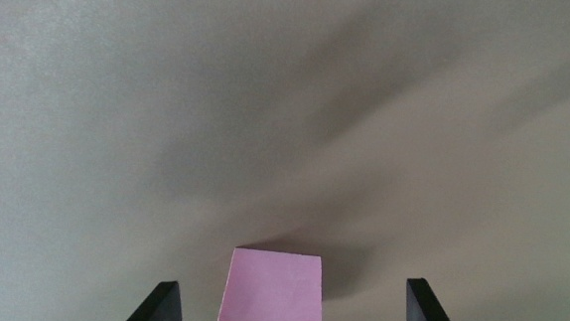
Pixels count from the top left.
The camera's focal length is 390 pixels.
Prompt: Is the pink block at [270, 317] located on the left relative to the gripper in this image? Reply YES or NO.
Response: YES

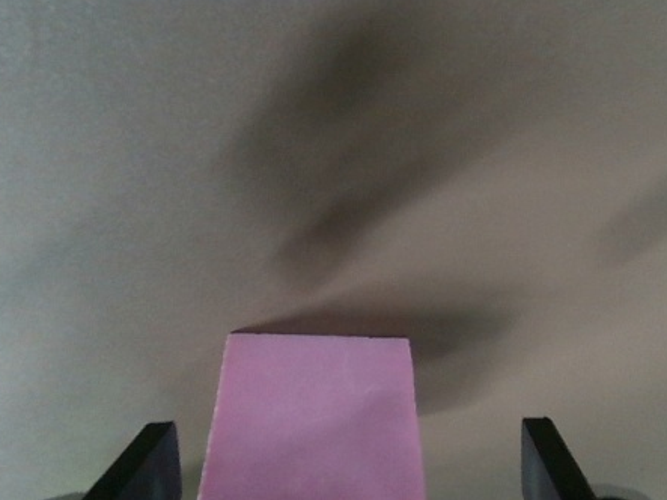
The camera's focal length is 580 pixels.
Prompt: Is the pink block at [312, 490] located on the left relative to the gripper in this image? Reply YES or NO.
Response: YES

